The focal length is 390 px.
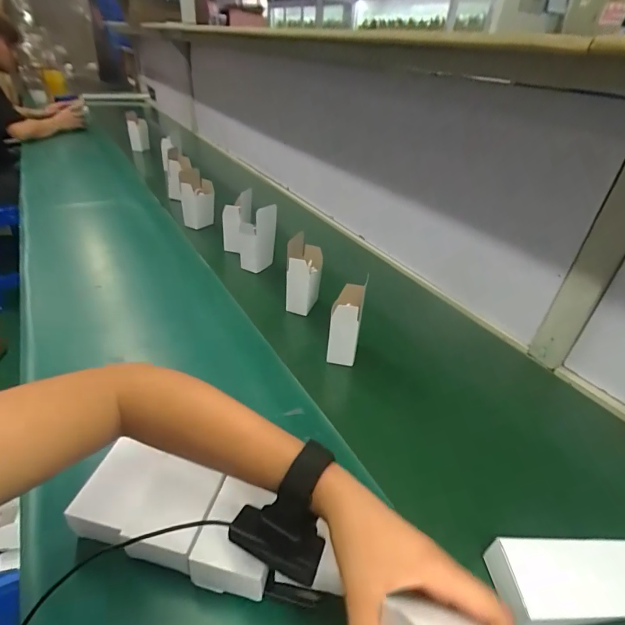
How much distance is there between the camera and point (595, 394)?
616 millimetres

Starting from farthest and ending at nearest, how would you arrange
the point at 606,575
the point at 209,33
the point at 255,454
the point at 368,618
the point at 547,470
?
the point at 209,33 → the point at 547,470 → the point at 606,575 → the point at 255,454 → the point at 368,618

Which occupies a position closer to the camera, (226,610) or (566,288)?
(226,610)

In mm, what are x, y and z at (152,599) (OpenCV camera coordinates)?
(-151, 270, 363)

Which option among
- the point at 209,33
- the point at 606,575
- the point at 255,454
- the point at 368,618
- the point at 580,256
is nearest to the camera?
the point at 368,618

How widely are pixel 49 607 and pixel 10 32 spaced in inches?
88.37

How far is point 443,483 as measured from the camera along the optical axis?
0.51 metres

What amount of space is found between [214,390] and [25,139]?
7.160ft

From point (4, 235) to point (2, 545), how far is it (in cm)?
185.6

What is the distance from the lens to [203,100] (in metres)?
1.90

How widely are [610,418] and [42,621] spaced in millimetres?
729

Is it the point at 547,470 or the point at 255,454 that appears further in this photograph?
the point at 547,470

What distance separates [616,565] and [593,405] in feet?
1.00

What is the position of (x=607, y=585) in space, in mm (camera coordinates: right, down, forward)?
(260, 241, 340)

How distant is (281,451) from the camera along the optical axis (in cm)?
28.1

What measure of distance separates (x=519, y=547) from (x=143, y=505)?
360 mm

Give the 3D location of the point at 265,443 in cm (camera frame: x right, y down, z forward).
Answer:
(-3.5, 9.7, 28.4)

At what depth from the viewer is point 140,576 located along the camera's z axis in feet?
1.20

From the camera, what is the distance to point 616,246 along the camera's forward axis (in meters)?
0.56

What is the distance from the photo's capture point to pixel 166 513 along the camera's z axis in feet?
1.19

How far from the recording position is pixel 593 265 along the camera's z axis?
1.917 feet

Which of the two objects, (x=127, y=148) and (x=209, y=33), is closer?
(x=209, y=33)

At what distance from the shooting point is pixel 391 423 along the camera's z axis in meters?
0.53
